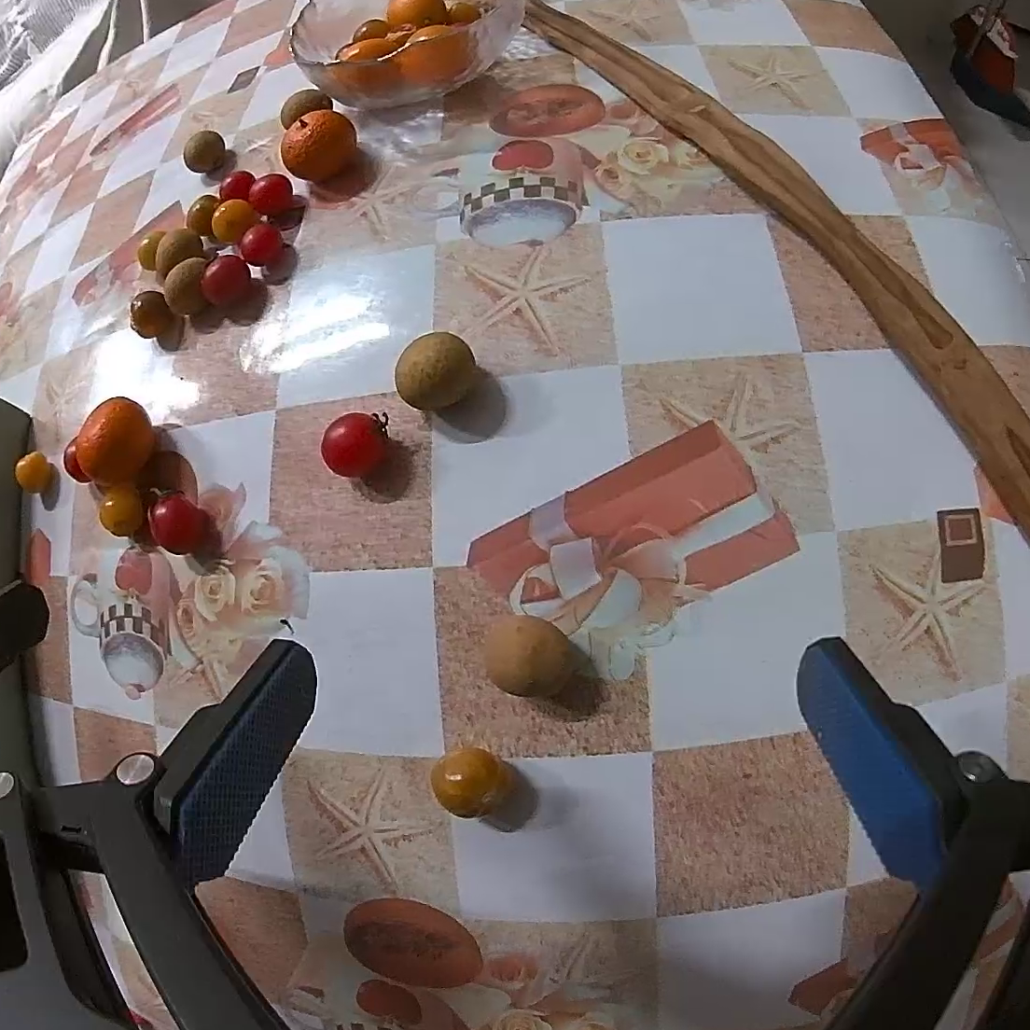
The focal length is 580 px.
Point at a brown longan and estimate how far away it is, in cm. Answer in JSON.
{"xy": [527, 655], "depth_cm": 15.2}
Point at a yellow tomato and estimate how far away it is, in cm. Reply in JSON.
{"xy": [466, 781], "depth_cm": 14.8}
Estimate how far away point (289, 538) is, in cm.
19.0
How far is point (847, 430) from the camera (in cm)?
17.7
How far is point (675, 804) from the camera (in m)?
0.156
